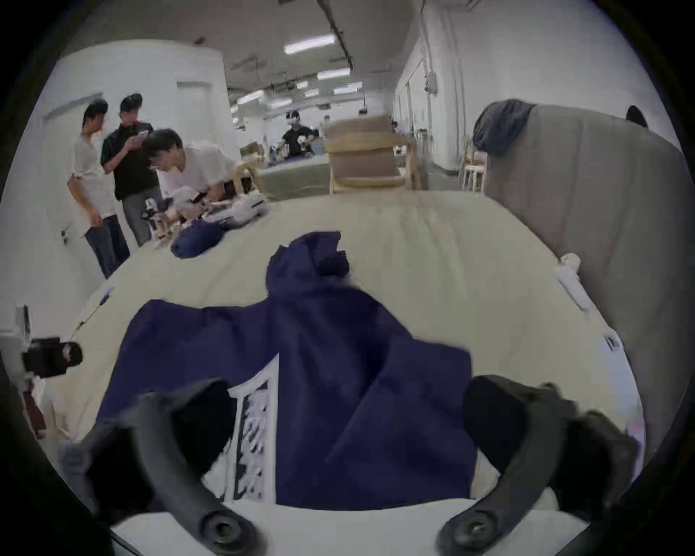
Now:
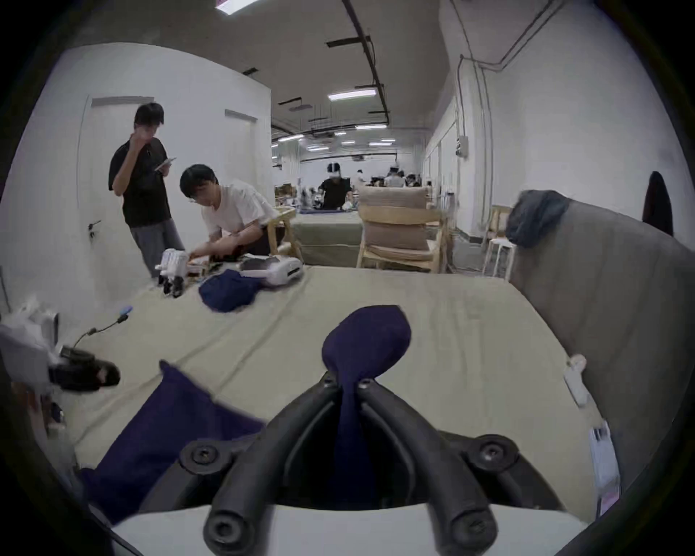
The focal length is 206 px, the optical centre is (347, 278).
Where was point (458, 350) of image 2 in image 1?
[433, 248]
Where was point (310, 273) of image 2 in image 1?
[276, 208]
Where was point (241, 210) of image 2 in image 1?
[206, 168]
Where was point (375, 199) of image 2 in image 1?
[337, 130]
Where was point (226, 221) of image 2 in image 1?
[192, 181]
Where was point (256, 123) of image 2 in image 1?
[211, 89]
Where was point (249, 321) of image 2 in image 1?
[215, 259]
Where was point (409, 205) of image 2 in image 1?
[372, 130]
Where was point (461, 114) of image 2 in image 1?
[427, 52]
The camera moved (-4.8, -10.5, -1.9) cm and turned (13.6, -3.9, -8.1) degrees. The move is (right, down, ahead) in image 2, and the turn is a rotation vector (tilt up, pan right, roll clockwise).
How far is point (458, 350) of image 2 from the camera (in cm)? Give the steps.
Same point in image 1: (433, 248)
Lens distortion: too large to triangulate
Estimated depth ≈ 41.8 cm
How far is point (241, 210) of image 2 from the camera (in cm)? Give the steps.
Same point in image 1: (206, 168)
Lens distortion: too large to triangulate
Estimated depth ≈ 102.8 cm
